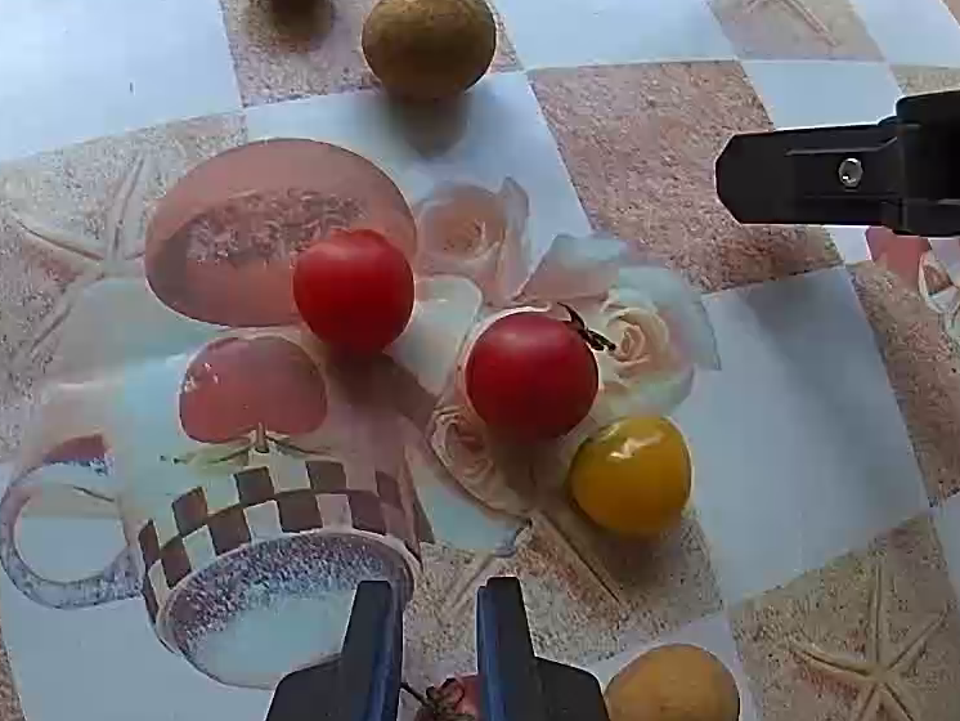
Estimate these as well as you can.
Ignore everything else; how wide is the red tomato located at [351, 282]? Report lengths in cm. 2.1 centimetres
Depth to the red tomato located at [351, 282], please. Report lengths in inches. 5.3 inches
